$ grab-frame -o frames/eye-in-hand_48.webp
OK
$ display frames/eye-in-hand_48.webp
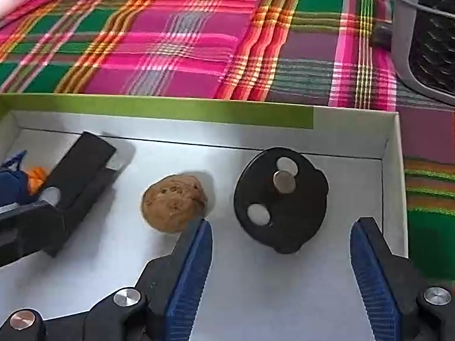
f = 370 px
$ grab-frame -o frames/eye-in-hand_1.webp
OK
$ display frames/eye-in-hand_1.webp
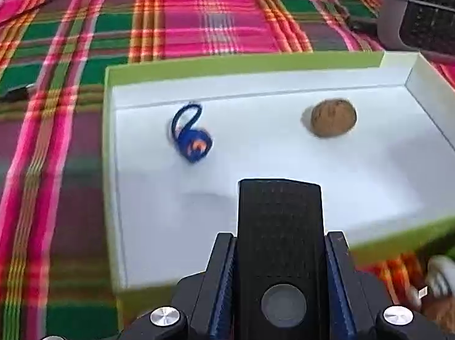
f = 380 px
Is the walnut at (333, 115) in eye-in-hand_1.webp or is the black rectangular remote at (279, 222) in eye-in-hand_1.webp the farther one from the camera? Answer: The walnut
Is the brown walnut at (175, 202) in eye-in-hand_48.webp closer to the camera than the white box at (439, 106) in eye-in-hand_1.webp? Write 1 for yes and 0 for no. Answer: 1
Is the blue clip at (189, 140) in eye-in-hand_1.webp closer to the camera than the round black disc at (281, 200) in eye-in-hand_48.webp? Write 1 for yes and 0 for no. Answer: 0
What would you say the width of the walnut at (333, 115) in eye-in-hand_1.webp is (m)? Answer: 0.031 meters
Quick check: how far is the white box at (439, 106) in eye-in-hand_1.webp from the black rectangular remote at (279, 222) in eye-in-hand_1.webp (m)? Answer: 0.215 meters
